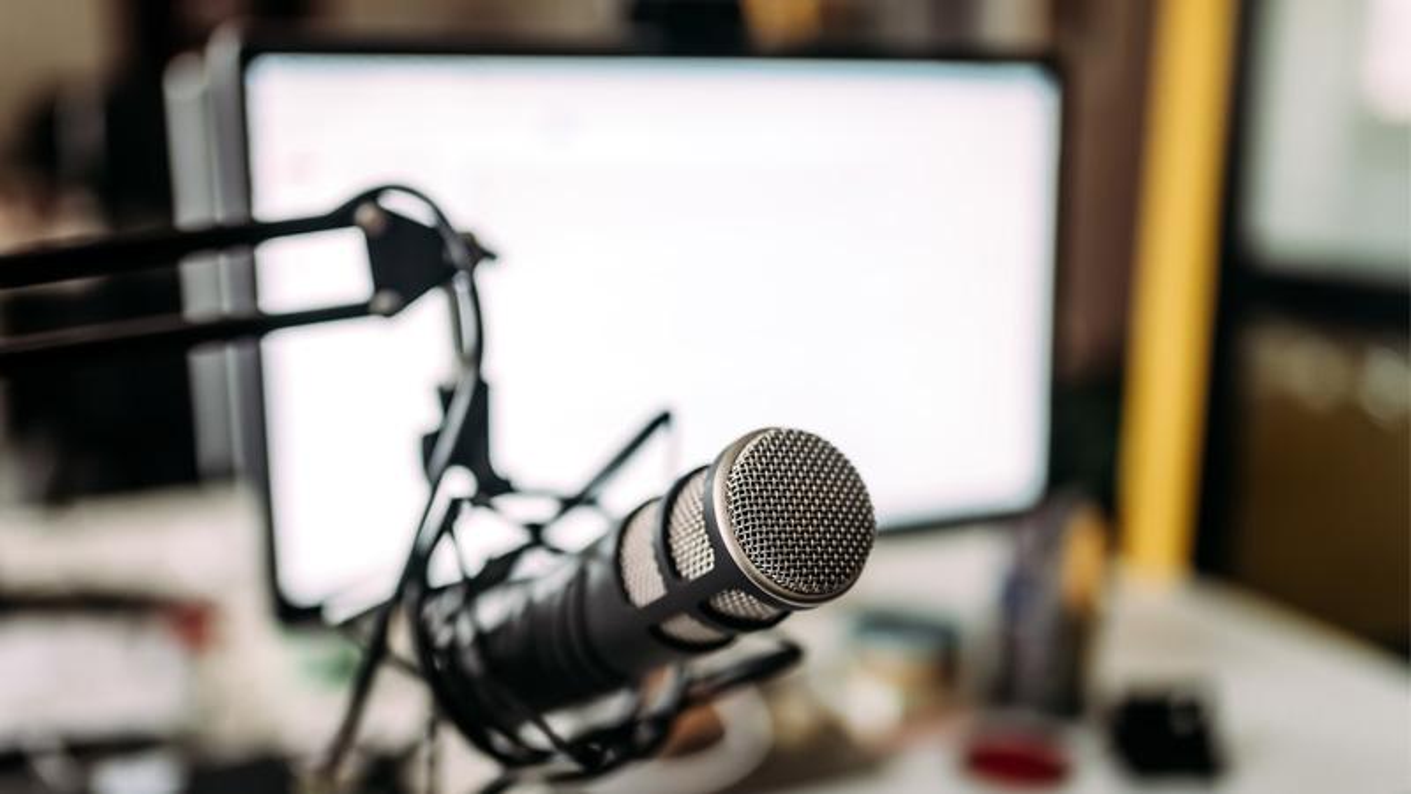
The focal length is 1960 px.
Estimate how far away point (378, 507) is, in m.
0.912
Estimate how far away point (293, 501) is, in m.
0.892
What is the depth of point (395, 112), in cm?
88.5
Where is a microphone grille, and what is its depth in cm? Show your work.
Location: (799, 512)
Opposite edges: (759, 434), (842, 591)
Apparent size = sqrt((842 - 759)^2 + (591 - 434)^2) = 178 px
Actual size ≈ 5.4 cm
Depth = focal length * actual size / apparent size = 1960 * 5.4 / 178 = 59.5 cm
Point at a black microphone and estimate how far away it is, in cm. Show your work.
Location: (664, 581)
Opposite edges: (431, 683), (865, 489)
Apparent size = sqrt((865 - 431)^2 + (683 - 489)^2) = 475 px
Actual size ≈ 15.4 cm
Depth = focal length * actual size / apparent size = 1960 * 15.4 / 475 = 63.5 cm
